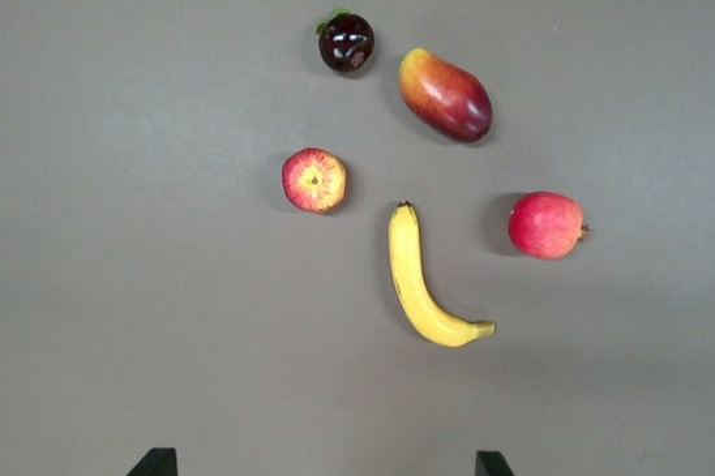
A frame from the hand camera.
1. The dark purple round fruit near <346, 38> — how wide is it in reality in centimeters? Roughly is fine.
6
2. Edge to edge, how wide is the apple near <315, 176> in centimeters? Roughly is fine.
7
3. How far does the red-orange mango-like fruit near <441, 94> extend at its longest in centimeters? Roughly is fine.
12
